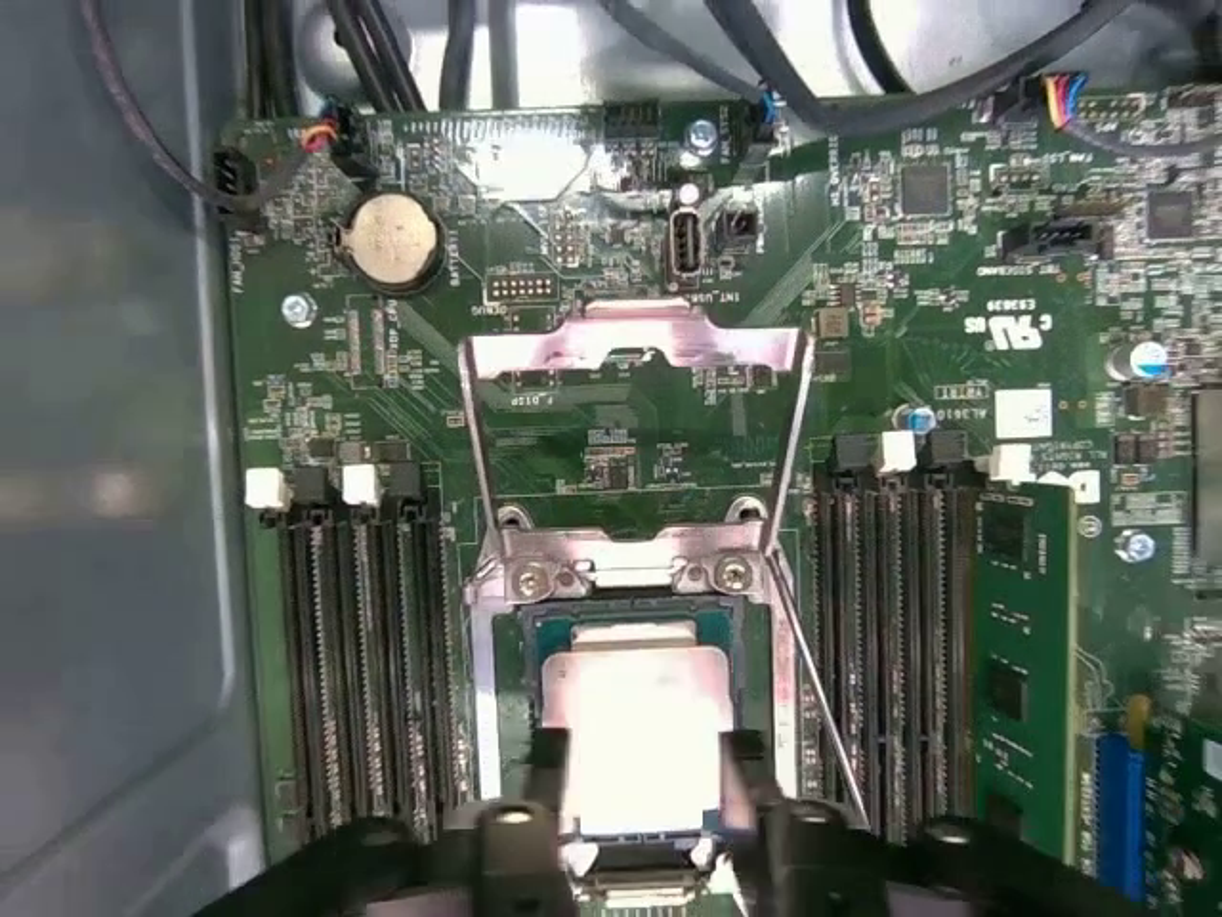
### Quick one: is the coin battery near (390, 237) under 48 mm wide? Yes or no?
yes

### What distance separates the green memory card near (1011, 650) from the camera?
161 mm

